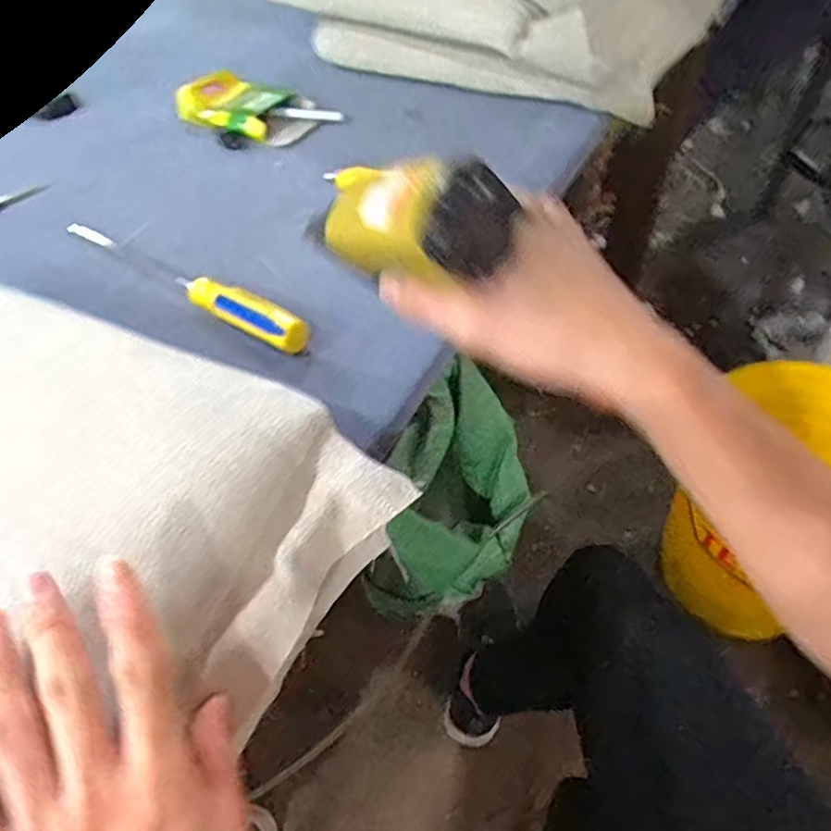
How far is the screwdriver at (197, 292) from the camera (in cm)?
53.4
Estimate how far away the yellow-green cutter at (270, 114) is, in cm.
72.6
